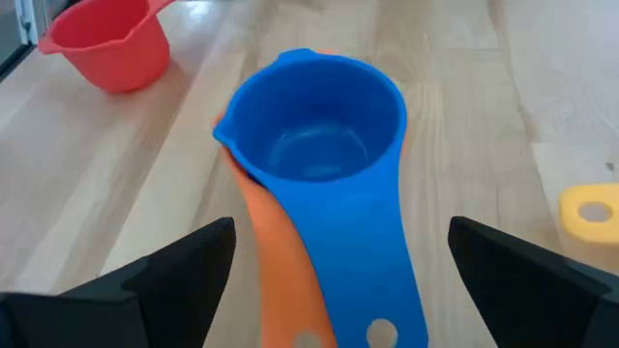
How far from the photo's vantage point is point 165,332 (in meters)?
0.067

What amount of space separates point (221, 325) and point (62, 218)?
0.124 metres

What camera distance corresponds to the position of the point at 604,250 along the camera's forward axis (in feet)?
0.477

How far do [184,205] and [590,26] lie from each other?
317 millimetres

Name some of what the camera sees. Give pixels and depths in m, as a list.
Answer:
- small yellow tag [590,210]: 0.137 m

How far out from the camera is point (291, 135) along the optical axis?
0.179 metres

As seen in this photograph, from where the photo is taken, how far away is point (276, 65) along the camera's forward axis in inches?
6.12

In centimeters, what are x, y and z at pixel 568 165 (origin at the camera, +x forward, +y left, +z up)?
(17.2, -14.3, 0.6)

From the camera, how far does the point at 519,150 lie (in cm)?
18.0

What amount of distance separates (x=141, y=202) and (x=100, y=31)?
0.162 meters

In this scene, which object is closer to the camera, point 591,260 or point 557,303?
point 557,303

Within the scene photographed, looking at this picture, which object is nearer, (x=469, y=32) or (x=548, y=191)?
(x=548, y=191)

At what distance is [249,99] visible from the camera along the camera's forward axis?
0.149m

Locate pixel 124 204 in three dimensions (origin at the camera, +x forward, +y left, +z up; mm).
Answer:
(187, 113, -17)

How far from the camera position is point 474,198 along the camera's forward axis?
0.546ft

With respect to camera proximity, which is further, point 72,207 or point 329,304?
point 72,207

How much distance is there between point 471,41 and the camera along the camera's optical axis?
23.8 centimetres

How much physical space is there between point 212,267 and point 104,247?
0.401ft
